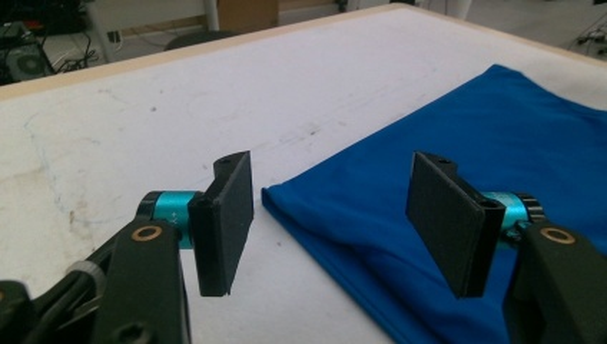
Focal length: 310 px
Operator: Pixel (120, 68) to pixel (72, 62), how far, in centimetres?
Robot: Straight line: 161.9 cm.
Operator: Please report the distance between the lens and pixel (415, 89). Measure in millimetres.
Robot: Looks like 355 mm.
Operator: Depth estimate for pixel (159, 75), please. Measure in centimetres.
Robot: About 34.1 cm.
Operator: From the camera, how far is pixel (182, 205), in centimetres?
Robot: Depth: 8.2 cm.
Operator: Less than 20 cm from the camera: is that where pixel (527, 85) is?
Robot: No
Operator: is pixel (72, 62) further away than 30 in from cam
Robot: Yes
